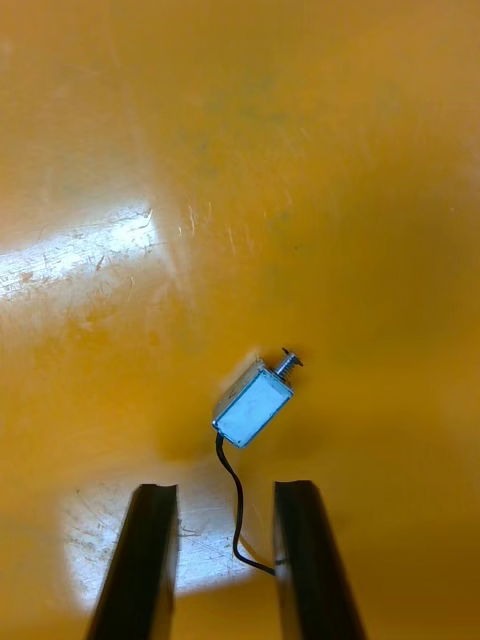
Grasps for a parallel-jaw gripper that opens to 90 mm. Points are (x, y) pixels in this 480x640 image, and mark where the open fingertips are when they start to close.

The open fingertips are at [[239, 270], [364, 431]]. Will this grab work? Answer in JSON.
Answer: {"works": false, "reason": "slips"}

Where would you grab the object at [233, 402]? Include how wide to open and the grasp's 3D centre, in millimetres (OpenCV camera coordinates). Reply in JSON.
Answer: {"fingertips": [[205, 357], [297, 436]], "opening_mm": 34, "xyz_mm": [6, 24, 108]}

